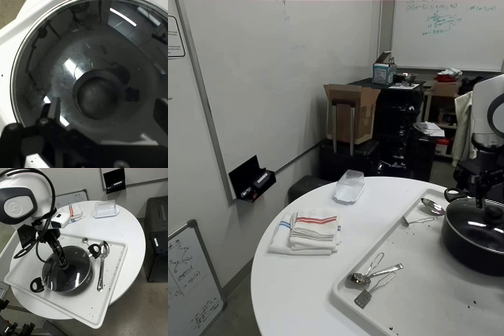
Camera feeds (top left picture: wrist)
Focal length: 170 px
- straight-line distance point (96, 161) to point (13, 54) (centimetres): 32.1
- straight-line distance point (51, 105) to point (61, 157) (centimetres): 5.3
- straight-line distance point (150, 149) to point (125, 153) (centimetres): 1.6
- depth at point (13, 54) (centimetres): 34.3
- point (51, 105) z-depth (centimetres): 14.0
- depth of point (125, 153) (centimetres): 9.0
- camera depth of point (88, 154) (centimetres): 8.1
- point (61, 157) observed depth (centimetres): 9.5
